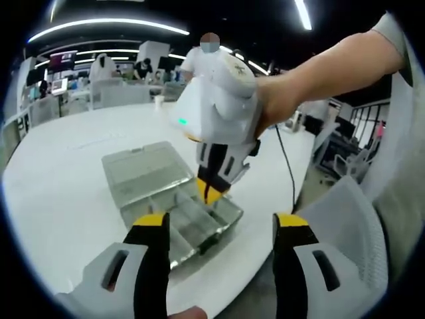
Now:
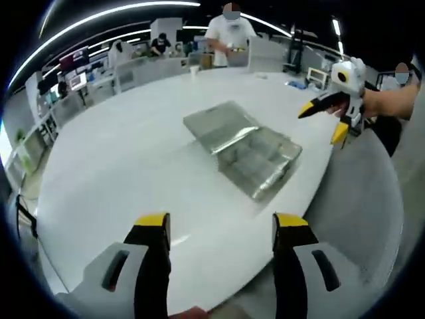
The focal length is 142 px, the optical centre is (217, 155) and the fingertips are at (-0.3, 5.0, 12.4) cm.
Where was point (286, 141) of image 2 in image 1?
[224, 201]
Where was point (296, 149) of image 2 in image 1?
[236, 212]
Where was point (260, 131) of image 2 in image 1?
[193, 182]
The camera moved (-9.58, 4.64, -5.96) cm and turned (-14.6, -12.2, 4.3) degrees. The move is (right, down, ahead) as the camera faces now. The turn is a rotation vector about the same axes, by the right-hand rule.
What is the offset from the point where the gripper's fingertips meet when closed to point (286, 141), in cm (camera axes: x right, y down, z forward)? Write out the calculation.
In image 1: (224, 201)
Lens distortion: too large to triangulate
Depth ≈ 30.5 cm
Right of the camera ≈ 16.2 cm
Down from the camera ≈ -3.1 cm
From the fingertips = (right, down, depth) - fingertips = (16.2, -3.1, 30.5) - (-0.3, 5.0, 12.4) = (16.5, -8.1, 18.1) cm
Would closing now pinch that exact spot? no
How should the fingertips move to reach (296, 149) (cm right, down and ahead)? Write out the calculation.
In image 1: (236, 212)
Lens distortion: too large to triangulate
Depth ≈ 28.7 cm
Right of the camera ≈ 17.9 cm
Down from the camera ≈ -1.2 cm
From the fingertips = (right, down, depth) - fingertips = (17.9, -1.2, 28.7) - (-0.3, 5.0, 12.4) = (18.2, -6.2, 16.3) cm
Would closing now pinch that exact spot? no
